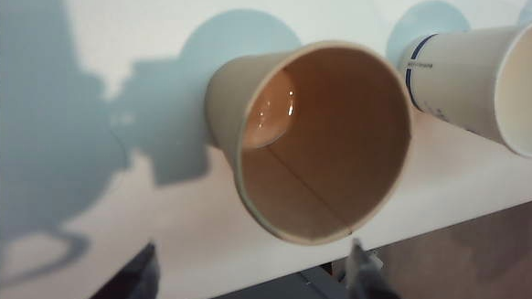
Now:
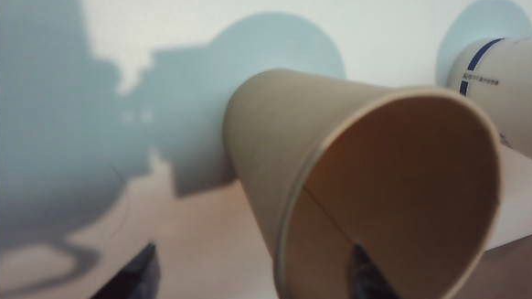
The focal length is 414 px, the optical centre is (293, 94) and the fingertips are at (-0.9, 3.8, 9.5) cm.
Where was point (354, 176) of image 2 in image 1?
[311, 140]
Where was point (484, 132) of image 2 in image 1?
[393, 78]
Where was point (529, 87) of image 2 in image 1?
[453, 65]
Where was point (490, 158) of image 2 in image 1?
[400, 101]
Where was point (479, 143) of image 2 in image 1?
[390, 89]
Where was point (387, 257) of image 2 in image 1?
[332, 192]
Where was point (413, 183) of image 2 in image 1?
[354, 135]
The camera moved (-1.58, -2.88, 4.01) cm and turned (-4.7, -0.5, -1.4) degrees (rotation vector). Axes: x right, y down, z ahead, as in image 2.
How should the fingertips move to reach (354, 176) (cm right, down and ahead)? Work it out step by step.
Match in image 1: (311, 140)
Lens distortion: small
Corrected for the turn = (311, 140) rotated by (4.7, 0.5, 1.4) degrees = (314, 106)
Parallax in y = 106 - 176 = -70 px
Pixels from centre = 106 - 94 = 12 px
Depth = (focal length * move down - pixels from centre * move ahead) / parallax = (414 * (-2.88) - 12 * 4.01) / (-70) = (-1192.32 - 48.12) / (-70) = -1240.44 / (-70) = 17.7 cm
Right of the camera = (x - centre x) * depth / focal length = (354 - 293) * 17.7 / 414 = 2.6 cm
Down from the camera = (y - centre y) * depth / focal length = (176 - 94) * 17.7 / 414 = 3.5 cm
From the fingertips = (right, down, depth) - fingertips = (2.6, 3.5, 17.7) - (-0.9, 3.8, 9.5) = (3.5, -0.3, 8.2) cm
If I closed now, would that point be between the fingertips? no
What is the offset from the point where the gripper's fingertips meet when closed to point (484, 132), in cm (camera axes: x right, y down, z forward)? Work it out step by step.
Match in image 1: (393, 78)
Lens distortion: small
Corrected for the turn = (393, 78) rotated by (4.7, 0.5, 1.4) degrees = (398, 46)
Parallax in x = 398 - 484 = -86 px
Pixels from centre = 398 - 293 = 105 px
Depth = (focal length * move right - pixels from centre * move ahead) / parallax = (414 * (-1.58) - 105 * 4.01) / (-86) = (-654.12 - 421.05) / (-86) = -1075.17 / (-86) = 12.5 cm
Right of the camera = (x - centre x) * depth / focal length = (484 - 293) * 12.5 / 414 = 5.8 cm
Down from the camera = (y - centre y) * depth / focal length = (132 - 94) * 12.5 / 414 = 1.1 cm
From the fingertips = (right, down, depth) - fingertips = (5.8, 1.1, 12.5) - (-0.9, 3.8, 9.5) = (6.7, -2.7, 3.0) cm
If I closed now, would that point be between the fingertips? no
